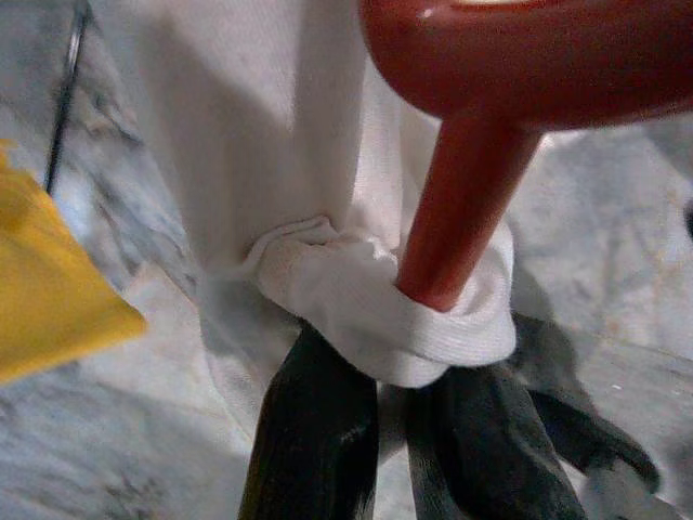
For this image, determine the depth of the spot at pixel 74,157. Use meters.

0.881

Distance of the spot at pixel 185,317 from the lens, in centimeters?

80.1

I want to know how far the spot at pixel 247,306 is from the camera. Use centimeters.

8.6

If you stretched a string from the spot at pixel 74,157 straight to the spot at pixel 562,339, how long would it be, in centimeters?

94.9

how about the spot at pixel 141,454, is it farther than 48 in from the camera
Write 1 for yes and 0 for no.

0

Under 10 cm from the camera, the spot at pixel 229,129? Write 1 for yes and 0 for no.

1

